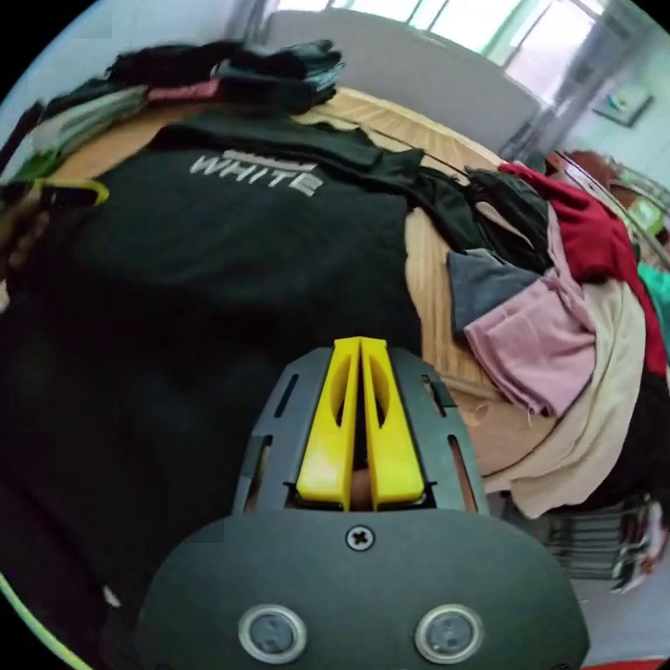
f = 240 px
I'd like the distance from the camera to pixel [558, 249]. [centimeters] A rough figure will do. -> Approximately 37 cm.
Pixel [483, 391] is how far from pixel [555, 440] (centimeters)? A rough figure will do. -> Approximately 19 cm.
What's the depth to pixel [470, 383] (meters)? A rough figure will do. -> Approximately 0.25 m.
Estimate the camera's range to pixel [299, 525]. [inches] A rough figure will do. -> Approximately 2 in.
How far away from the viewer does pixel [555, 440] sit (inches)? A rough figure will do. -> Approximately 10 in.
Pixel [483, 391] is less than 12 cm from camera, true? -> No.
